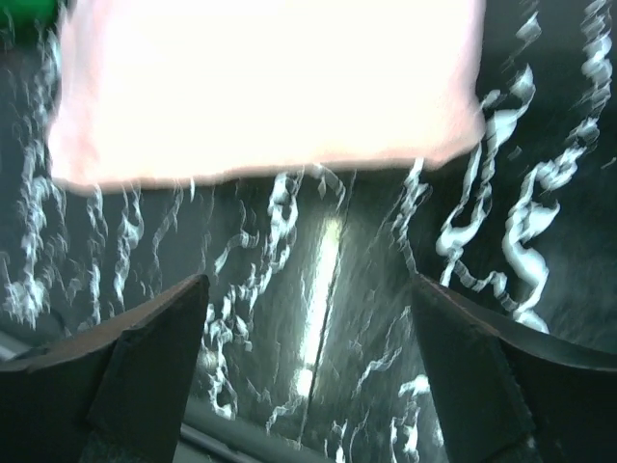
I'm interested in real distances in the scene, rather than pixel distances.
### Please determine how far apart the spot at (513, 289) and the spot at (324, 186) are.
It's about 143 millimeters.

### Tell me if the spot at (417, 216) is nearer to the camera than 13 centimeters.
No

